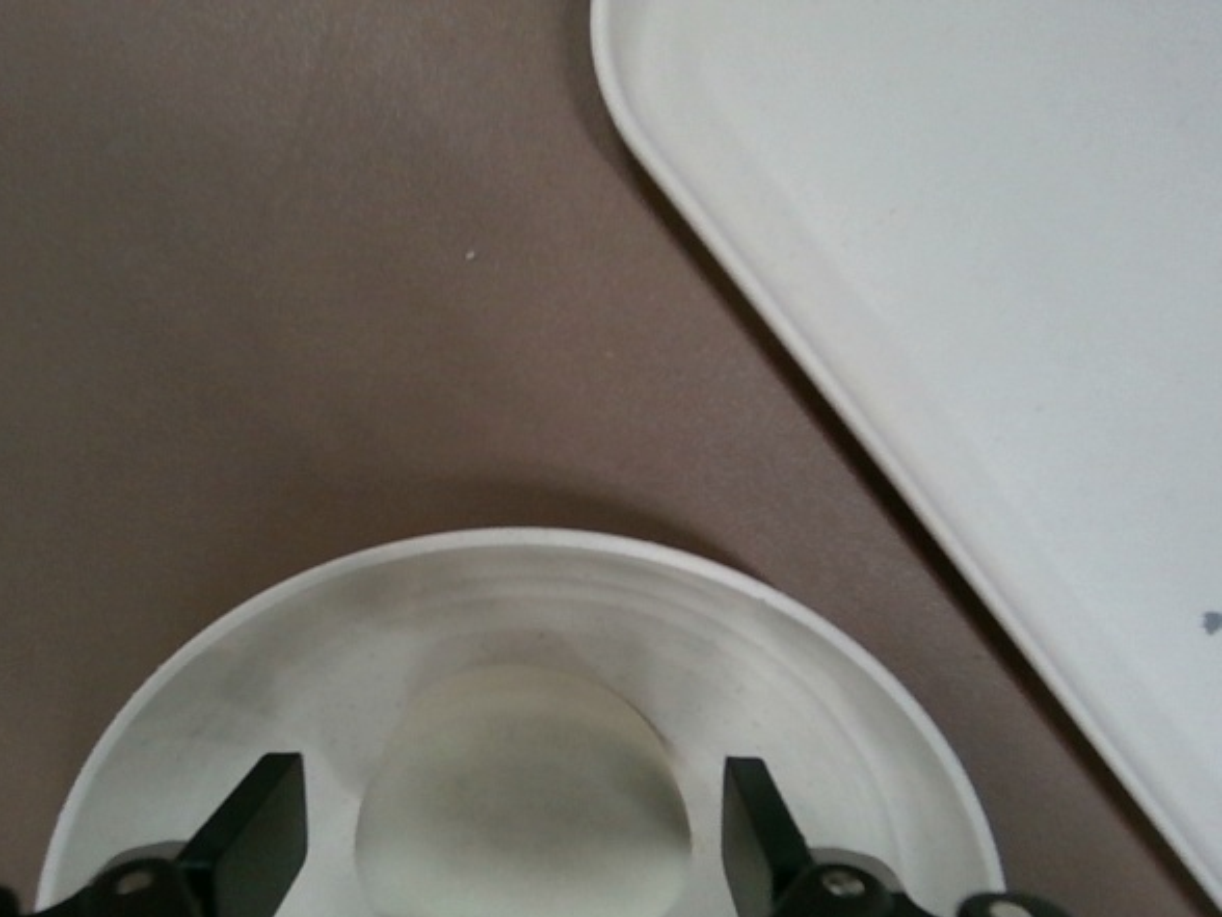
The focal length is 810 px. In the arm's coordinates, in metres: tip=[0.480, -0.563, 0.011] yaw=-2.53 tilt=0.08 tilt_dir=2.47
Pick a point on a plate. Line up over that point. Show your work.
Plate: at (314, 670)
Going straight down, the gripper lands at: (513, 812)
Offset right in the picture ≈ -0.042 m
Offset up in the picture ≈ 0.028 m
Picture right, in the arm's axes = (cos(yaw), sin(yaw)) = (cos(-2.53), sin(-2.53)) = (-0.819, -0.574)
Picture up, in the arm's axes = (-sin(yaw), cos(yaw)) = (0.574, -0.819)
Move = offset right × picture right + offset up × picture up = -0.042 × (-0.819, -0.574) + 0.028 × (0.574, -0.819) = (0.050, 0.001) m
Goal = tip + move = (0.480, -0.563) + (0.050, 0.001) = (0.530, -0.562) m
Length of the move = √(0.050² + 0.001²) = 0.050 m
Lined up before moving (within 0.02 m)? 0.050 ≥ 0.02, so no
